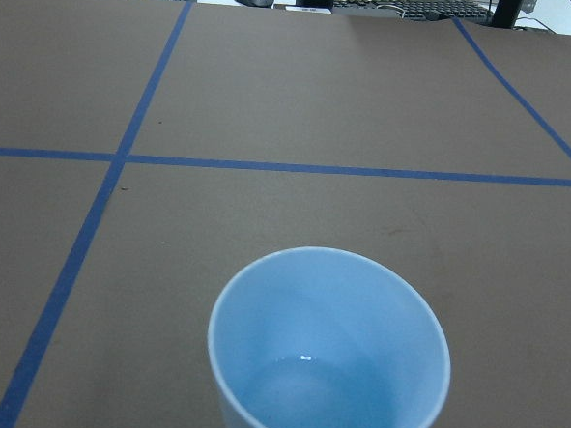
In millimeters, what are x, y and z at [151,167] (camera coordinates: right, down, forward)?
(-103, -36, 340)

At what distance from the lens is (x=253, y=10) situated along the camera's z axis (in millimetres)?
638

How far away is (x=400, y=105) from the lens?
45.8 centimetres

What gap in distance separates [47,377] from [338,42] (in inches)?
19.90

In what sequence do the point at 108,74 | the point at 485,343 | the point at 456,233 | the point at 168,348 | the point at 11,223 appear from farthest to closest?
the point at 108,74 → the point at 456,233 → the point at 11,223 → the point at 485,343 → the point at 168,348

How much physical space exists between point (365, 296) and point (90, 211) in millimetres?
205

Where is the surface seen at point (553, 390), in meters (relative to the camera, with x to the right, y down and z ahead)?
(0.138, 0.091, 0.232)

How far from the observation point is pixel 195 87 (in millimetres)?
444

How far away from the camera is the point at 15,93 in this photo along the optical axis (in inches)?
15.93

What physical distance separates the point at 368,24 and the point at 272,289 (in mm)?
562

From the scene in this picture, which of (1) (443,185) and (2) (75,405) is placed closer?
(2) (75,405)

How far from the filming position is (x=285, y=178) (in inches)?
13.61

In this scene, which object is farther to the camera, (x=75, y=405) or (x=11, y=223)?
(x=11, y=223)

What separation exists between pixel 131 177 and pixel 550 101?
0.457 meters

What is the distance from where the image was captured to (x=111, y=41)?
512 millimetres

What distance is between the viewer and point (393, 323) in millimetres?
174

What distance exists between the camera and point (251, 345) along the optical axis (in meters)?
0.197

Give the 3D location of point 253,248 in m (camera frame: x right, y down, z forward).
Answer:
(-0.021, 0.022, 0.287)

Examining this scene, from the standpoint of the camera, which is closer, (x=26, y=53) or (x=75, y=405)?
(x=75, y=405)

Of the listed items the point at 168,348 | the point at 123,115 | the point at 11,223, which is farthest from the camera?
the point at 123,115

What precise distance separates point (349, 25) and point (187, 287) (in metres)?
0.503

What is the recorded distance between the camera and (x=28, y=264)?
26.0cm

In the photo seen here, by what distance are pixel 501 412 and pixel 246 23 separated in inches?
21.20
